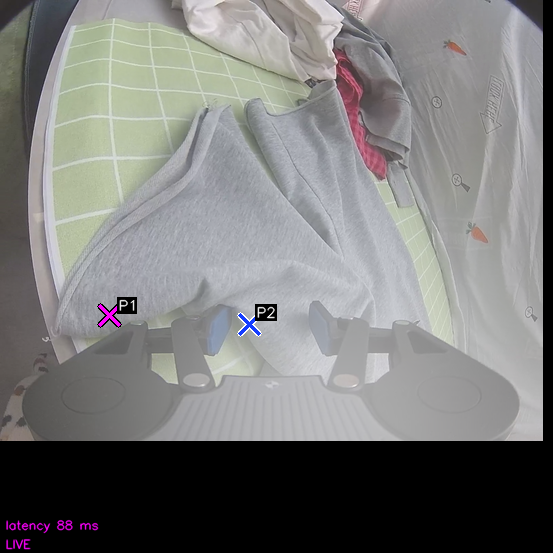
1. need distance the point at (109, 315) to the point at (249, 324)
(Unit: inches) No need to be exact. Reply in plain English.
Best guess: 3 inches.
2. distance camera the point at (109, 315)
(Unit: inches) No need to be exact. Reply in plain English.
It's about 4 inches away.
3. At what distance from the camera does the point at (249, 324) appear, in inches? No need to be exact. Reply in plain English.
6 inches or so.
